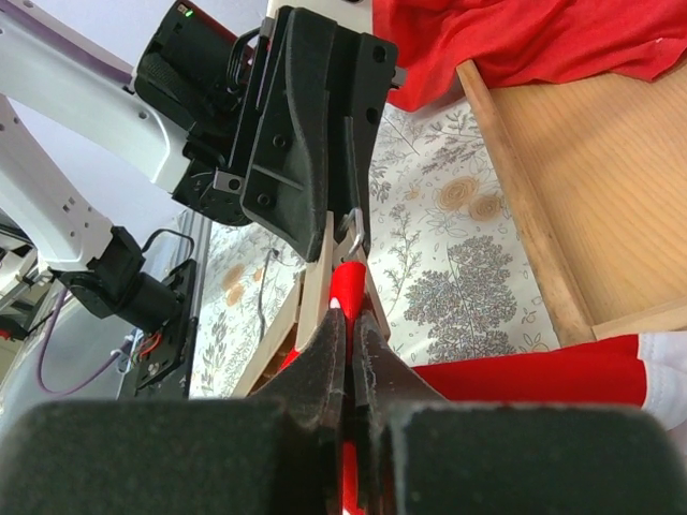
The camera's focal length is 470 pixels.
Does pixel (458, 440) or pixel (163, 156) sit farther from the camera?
Pixel (163, 156)

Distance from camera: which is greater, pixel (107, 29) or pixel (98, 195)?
Pixel (98, 195)

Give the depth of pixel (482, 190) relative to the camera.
15.5 inches

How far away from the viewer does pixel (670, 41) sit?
13.1 inches

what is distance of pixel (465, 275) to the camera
13.7 inches

